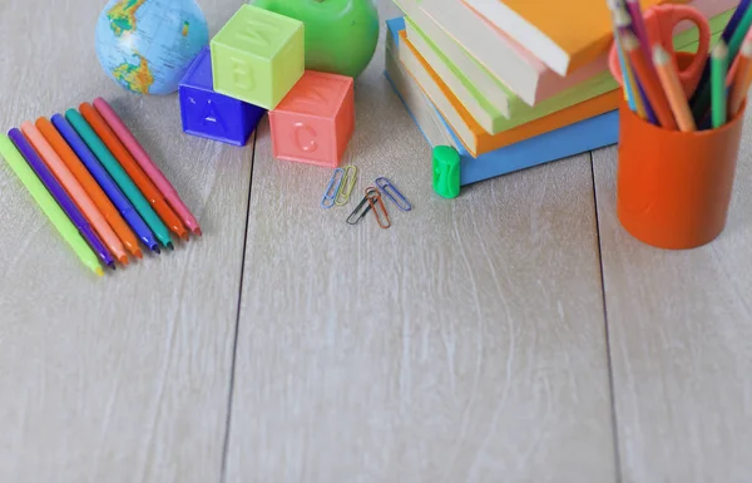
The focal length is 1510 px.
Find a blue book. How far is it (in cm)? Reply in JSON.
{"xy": [508, 153], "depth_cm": 107.4}
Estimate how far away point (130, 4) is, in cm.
110.6
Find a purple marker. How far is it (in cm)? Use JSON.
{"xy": [60, 196], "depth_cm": 106.1}
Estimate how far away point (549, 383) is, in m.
0.96
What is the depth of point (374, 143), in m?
1.12
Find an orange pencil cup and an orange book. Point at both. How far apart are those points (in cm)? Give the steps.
Orange pencil cup: pixel (676, 181), depth ≈ 98.7 cm
Orange book: pixel (470, 123), depth ≈ 104.8 cm
Gap in the image plane ≈ 13.7 cm
Depth gap = 104.8 − 98.7 = 6.1 cm
Total distance = √(gap in the image plane² + depth gap²) = √(13.7² + 6.1²) = 15.0 cm
